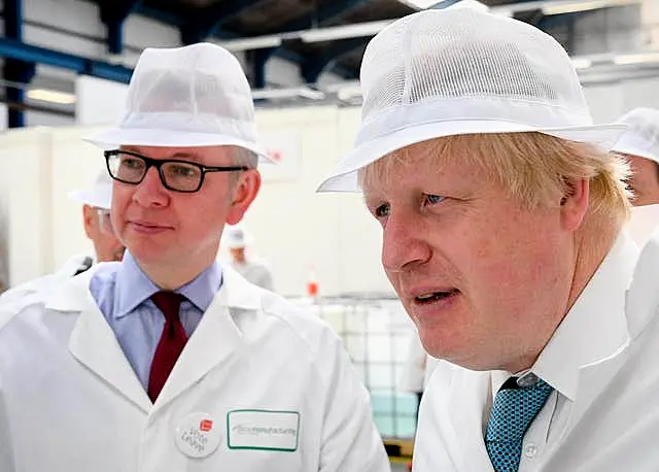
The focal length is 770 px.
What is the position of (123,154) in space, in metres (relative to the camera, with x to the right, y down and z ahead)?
(-0.40, -0.16, 1.49)

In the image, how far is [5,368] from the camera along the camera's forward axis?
4.54 ft

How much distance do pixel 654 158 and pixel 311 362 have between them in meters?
1.38

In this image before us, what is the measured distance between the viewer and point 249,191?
1.60 metres

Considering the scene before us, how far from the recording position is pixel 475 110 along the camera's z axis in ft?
2.88

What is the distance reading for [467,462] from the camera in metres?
1.07

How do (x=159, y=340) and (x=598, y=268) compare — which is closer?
(x=598, y=268)

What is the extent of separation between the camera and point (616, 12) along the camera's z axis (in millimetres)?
5766

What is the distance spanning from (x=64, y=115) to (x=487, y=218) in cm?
913

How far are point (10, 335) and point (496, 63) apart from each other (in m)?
1.01

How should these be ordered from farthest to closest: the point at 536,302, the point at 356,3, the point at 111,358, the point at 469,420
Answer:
1. the point at 356,3
2. the point at 111,358
3. the point at 469,420
4. the point at 536,302

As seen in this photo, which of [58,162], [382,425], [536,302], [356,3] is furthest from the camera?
[356,3]

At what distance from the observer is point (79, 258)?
2488 mm

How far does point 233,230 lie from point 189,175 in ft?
11.4

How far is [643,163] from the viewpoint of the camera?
229cm

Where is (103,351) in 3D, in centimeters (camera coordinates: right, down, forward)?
(-41, 21, 139)

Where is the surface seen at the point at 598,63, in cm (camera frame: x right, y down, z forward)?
(195, -125, 559)

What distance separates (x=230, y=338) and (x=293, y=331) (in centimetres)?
13

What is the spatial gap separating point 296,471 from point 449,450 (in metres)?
0.37

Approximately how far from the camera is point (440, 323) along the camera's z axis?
0.92 metres

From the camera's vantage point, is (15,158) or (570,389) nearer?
(570,389)

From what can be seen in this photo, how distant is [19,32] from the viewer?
7.93 metres
